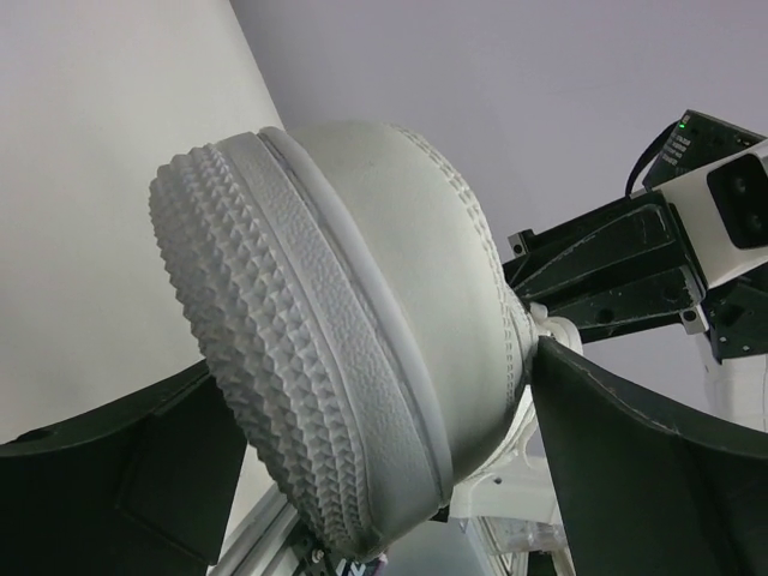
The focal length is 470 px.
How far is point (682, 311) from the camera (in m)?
0.23
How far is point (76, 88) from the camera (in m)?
0.41
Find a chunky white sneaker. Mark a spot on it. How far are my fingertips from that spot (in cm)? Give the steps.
Where the fingertips would meet: pixel (393, 349), depth ≈ 14.9 cm
Chunky white sneaker: pixel (361, 329), depth ≈ 8.5 cm
Ahead = object depth − fingertip depth = 8.5 − 14.9 = -6.4 cm
Right of the fingertips ≈ -0.6 cm
Down from the fingertips ≈ -1.2 cm
Distance = √(ahead² + right² + down²) = √((-6.4)² + (-0.6)² + (-1.2)²) = 6.5 cm
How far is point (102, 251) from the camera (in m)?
0.38
